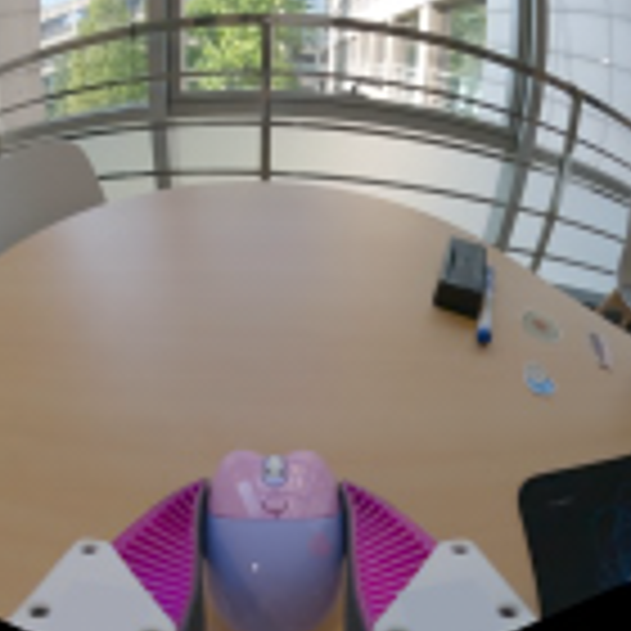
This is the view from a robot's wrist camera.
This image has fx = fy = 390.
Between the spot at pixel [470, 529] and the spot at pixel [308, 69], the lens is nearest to the spot at pixel [470, 529].
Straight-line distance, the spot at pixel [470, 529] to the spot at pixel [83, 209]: 97.0cm.
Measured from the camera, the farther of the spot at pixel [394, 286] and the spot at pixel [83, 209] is the spot at pixel [83, 209].
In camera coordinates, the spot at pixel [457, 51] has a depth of 115.0cm.
